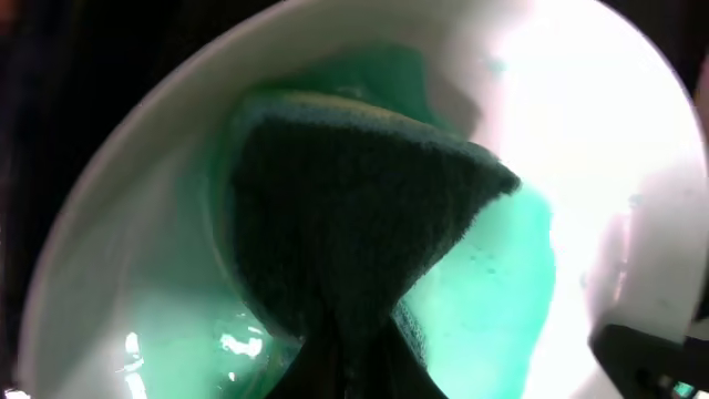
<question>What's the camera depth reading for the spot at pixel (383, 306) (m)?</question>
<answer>0.083 m</answer>
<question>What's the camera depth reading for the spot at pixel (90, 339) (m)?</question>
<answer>0.085 m</answer>
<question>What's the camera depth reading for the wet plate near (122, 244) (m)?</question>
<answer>0.083 m</answer>
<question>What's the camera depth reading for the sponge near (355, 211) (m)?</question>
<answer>0.087 m</answer>
